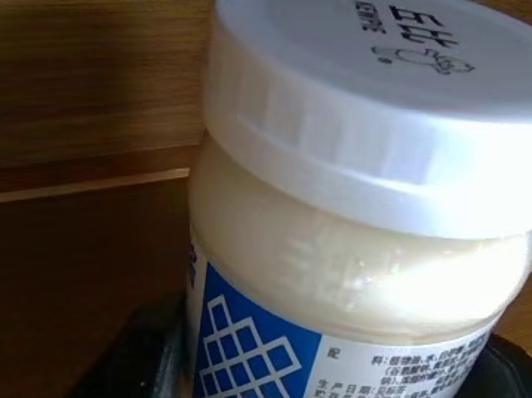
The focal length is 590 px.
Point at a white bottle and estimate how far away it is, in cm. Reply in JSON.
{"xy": [400, 130], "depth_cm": 5.8}
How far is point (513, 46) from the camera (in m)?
0.083
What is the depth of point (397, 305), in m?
0.072
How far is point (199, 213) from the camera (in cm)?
8.2
